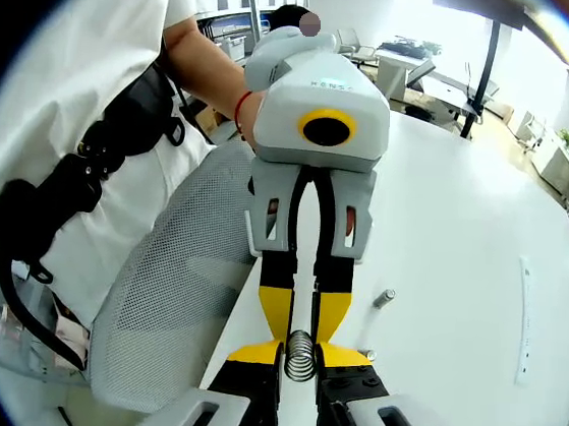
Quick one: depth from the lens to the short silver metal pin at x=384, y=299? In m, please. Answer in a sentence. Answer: The picture puts the short silver metal pin at x=384, y=299 at a depth of 0.240 m.
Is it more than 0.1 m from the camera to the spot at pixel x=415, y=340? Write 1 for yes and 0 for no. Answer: 1
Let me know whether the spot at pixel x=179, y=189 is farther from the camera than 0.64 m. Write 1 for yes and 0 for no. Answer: 0
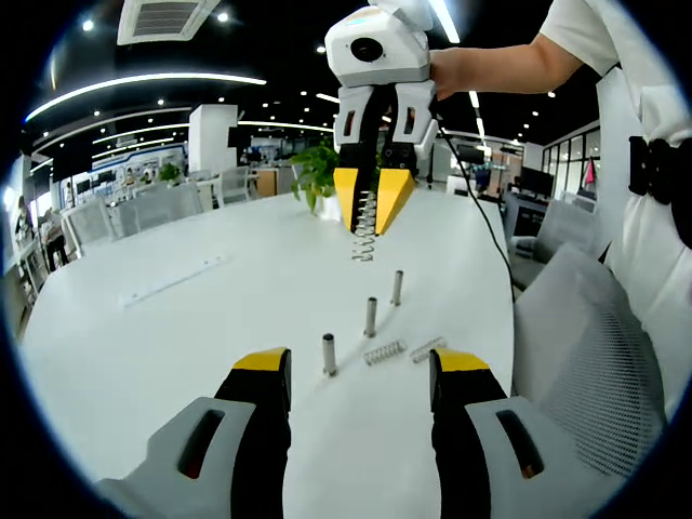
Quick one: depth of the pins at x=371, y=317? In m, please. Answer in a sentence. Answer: The picture puts the pins at x=371, y=317 at a depth of 0.275 m.
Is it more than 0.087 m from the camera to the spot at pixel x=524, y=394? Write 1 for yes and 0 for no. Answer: 1
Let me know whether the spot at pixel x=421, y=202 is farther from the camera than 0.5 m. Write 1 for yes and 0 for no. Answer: 1
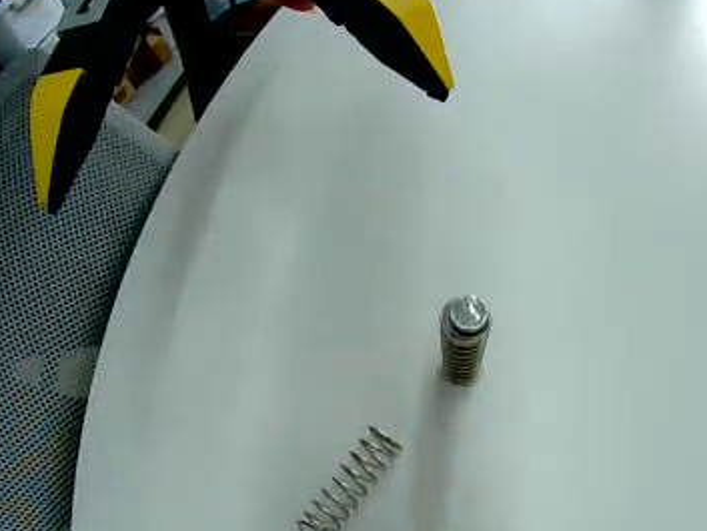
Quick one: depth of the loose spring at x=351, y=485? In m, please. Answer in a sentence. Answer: The picture puts the loose spring at x=351, y=485 at a depth of 0.153 m.
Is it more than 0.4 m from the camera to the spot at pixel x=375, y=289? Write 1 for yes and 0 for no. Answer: 0
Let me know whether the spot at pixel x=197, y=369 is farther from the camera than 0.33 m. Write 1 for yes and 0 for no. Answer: 0
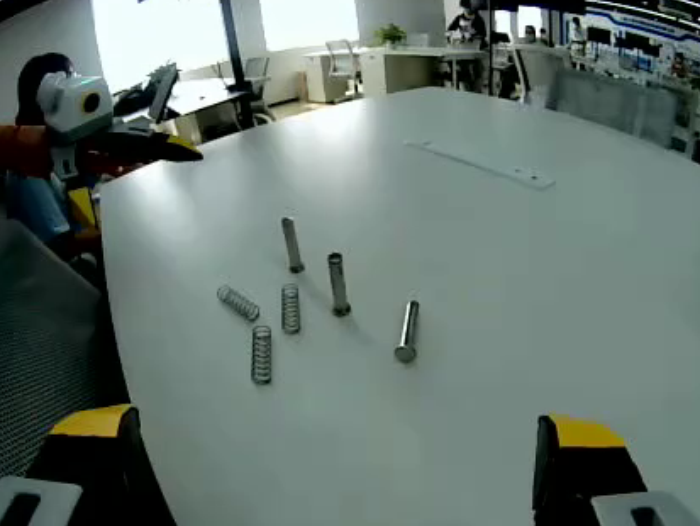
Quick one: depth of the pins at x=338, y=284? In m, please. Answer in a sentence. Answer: The picture puts the pins at x=338, y=284 at a depth of 0.294 m.
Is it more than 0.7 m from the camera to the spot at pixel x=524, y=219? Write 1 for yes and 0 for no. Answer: 0
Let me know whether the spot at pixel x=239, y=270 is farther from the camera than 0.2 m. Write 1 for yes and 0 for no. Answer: 1
